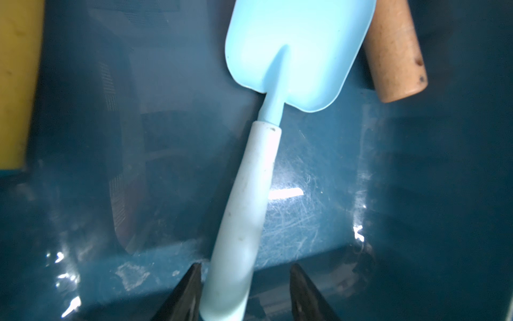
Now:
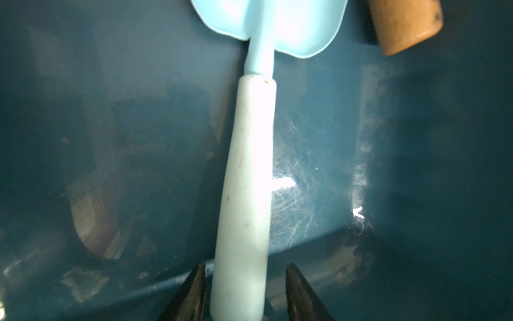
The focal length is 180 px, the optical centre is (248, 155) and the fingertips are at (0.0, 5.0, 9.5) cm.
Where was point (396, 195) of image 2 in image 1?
[393, 220]
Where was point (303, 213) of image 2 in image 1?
[309, 230]
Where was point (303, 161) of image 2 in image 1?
[310, 186]
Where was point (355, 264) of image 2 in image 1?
[354, 280]
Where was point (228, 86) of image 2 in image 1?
[246, 124]
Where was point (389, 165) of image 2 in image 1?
[387, 193]
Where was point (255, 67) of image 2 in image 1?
[266, 116]
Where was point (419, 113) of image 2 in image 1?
[412, 151]
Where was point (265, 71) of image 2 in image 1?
[274, 120]
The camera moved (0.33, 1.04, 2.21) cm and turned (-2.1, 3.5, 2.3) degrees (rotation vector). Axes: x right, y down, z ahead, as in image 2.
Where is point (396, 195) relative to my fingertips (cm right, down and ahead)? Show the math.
Same point in image 1: (393, 220)
Lens distortion: small
With the camera's turn undone = (393, 220) rotated by (2.1, -3.5, -2.3) degrees = (376, 205)
Parallax in x = 376 - 396 = -20 px
Pixels from centre = 376 - 248 = 128 px
Depth = (focal length × move right - pixels from centre × move ahead) / parallax = (180 × 0.33 - 128 × 2.21) / (-20) = (59.4 - 282.88) / (-20) = -223.48 / (-20) = 11.2 cm
Right of the camera ≈ 9.3 cm
Down from the camera ≈ 2.3 cm
Offset = (right, down, depth) - fingertips = (9.3, 2.3, 11.2) - (0.0, 5.0, 9.5) = (9.3, -2.7, 1.7) cm
If I closed now, would that point be between the fingertips? no
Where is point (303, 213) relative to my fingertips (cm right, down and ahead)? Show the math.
Same point in image 1: (309, 230)
Lens distortion: small
With the camera's turn undone = (309, 230) rotated by (2.1, -3.5, -2.3) degrees = (299, 219)
Parallax in y = 219 - 213 = 6 px, too small to triangulate
Estimated depth ≈ 11.7 cm
Right of the camera ≈ 3.6 cm
Down from the camera ≈ 3.5 cm
Offset = (right, down, depth) - fingertips = (3.6, 3.5, 11.7) - (0.0, 5.0, 9.5) = (3.6, -1.5, 2.2) cm
If I closed now, would that point be between the fingertips? no
